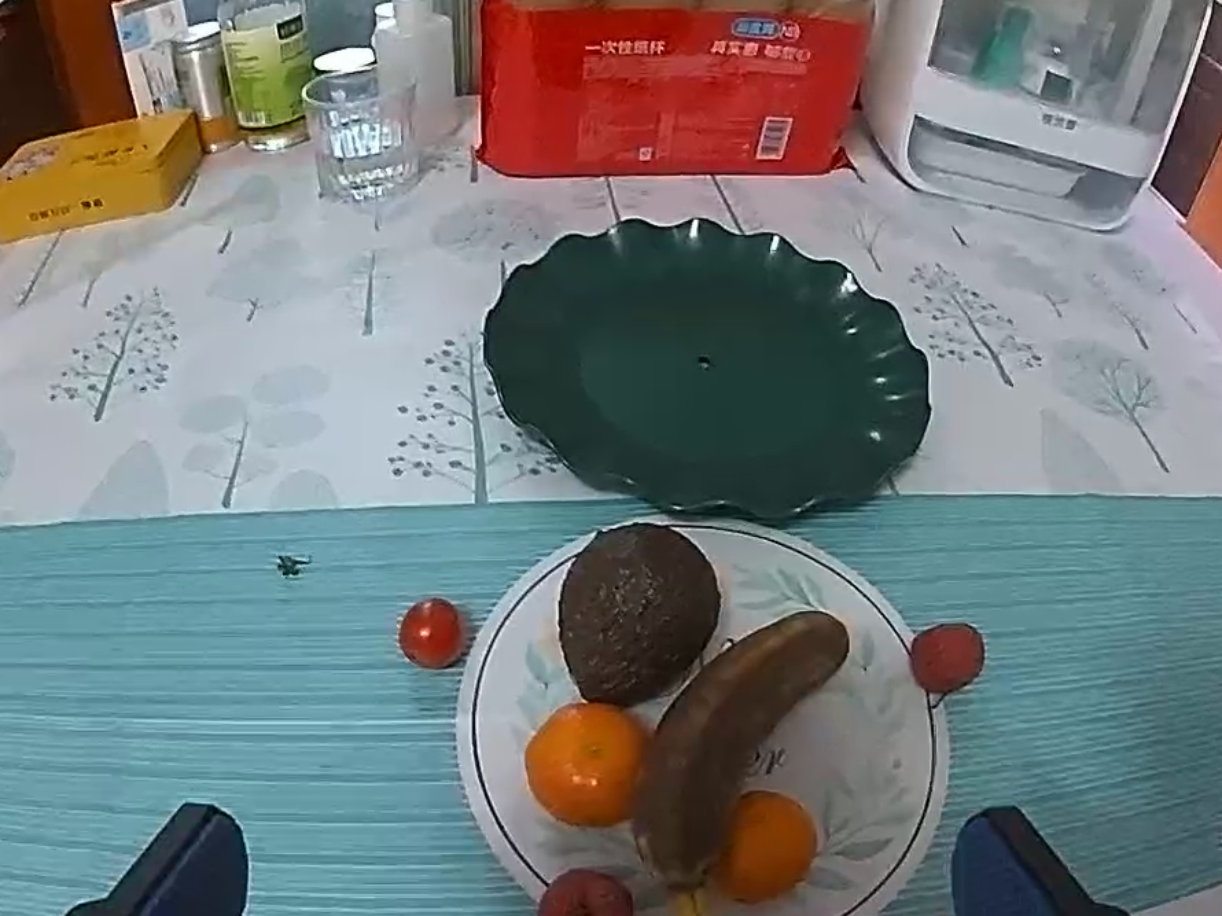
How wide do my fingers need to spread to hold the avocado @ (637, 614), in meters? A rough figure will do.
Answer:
Something like 0.06 m.
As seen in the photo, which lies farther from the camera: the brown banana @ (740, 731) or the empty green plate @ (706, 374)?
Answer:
The empty green plate is farther.
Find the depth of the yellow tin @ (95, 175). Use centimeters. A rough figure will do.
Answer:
Roughly 52 cm from the viewpoint.
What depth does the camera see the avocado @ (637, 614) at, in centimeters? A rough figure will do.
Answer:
The depth is 31 cm.
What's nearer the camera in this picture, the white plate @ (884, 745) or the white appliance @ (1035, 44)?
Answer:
The white plate, it seems.
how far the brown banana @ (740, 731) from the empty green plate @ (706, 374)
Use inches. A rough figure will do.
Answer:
The distance is about 9 in.
